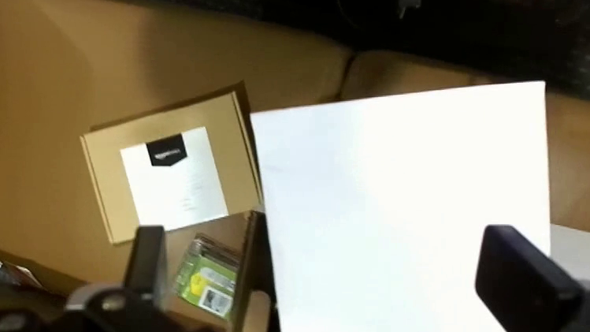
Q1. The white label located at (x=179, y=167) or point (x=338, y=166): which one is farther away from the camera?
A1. The white label located at (x=179, y=167).

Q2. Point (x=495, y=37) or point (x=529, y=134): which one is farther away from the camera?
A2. Point (x=495, y=37).

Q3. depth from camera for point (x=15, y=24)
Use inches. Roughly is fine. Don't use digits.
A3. Thirty-five inches.

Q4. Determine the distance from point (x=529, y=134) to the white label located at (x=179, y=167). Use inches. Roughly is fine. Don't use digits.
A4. Nineteen inches.

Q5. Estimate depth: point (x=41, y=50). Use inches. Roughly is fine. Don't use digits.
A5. Thirty-four inches.

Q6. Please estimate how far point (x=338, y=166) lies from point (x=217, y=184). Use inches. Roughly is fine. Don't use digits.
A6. Thirteen inches.

